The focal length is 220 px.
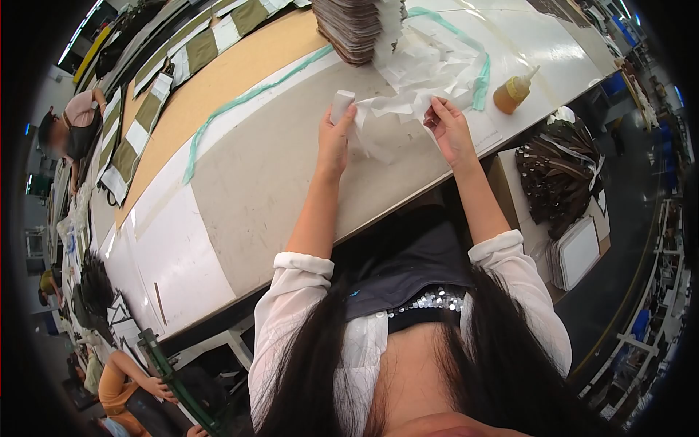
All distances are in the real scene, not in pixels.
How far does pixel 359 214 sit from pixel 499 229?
0.267 metres

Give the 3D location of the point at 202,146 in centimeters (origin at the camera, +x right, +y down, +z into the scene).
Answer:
(-41.0, -18.3, 45.5)

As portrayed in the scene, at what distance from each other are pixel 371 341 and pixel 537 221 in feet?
1.608

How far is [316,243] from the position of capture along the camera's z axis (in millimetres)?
373

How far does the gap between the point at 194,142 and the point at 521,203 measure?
2.767ft

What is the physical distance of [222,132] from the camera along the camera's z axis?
45.4 cm

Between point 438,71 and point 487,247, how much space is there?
0.391 metres

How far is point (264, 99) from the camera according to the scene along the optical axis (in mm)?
451

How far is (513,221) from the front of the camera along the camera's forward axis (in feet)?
1.491

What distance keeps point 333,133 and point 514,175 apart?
427 millimetres

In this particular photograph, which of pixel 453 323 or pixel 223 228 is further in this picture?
pixel 223 228

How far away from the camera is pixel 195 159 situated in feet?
1.487

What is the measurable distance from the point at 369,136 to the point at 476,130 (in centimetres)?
24.6

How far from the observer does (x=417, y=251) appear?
592 millimetres

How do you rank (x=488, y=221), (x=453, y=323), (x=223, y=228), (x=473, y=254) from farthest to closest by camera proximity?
(x=223, y=228) > (x=473, y=254) > (x=488, y=221) > (x=453, y=323)

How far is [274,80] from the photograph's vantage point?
443mm

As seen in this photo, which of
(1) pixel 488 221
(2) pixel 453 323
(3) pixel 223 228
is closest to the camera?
(2) pixel 453 323

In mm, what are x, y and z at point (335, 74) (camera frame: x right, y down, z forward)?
(-57, -335, 447)

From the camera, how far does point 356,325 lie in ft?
0.848

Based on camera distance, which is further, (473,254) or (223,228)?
(223,228)

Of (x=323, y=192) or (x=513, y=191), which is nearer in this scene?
(x=323, y=192)

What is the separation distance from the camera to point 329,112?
1.169ft

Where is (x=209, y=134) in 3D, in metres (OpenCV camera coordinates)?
(-0.393, -0.216, 0.457)
